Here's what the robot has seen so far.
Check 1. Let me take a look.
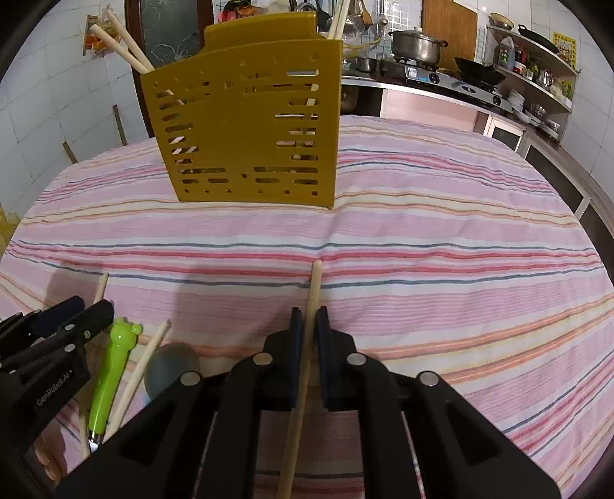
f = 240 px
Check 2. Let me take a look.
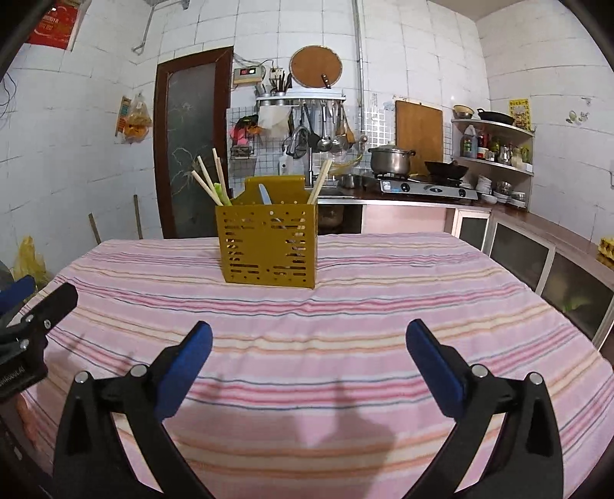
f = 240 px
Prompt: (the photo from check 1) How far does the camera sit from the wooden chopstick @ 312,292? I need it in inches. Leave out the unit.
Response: 5

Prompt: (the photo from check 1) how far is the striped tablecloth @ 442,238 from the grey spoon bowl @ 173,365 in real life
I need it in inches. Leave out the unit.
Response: 8

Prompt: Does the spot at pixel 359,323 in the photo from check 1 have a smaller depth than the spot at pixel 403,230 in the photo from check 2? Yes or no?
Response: yes

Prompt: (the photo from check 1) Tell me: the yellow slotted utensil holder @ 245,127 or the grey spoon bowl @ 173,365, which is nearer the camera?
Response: grey spoon bowl

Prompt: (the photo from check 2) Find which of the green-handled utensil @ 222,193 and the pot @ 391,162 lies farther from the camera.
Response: pot

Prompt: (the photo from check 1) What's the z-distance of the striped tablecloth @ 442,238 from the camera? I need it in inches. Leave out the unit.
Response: 6

